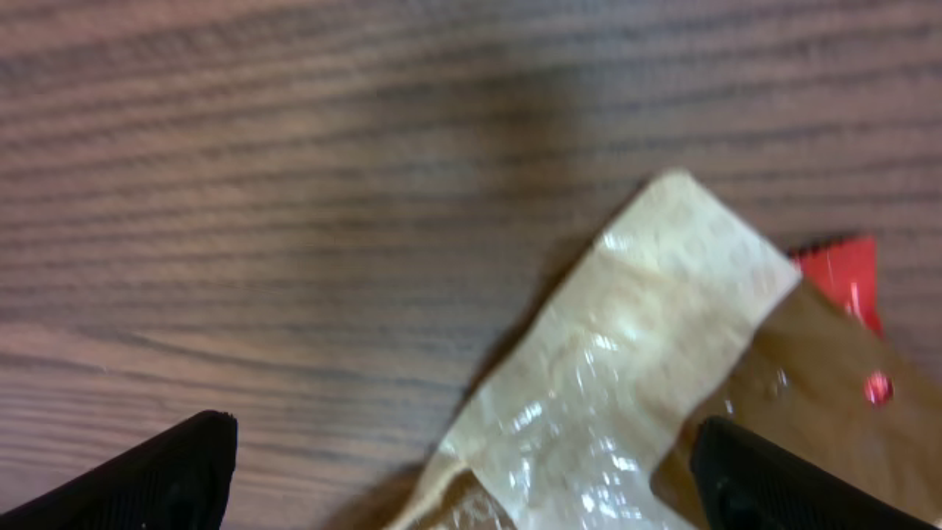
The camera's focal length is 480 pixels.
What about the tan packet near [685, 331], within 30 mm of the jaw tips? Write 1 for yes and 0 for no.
0
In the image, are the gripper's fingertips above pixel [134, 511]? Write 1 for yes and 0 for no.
1
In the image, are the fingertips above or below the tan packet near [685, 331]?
below
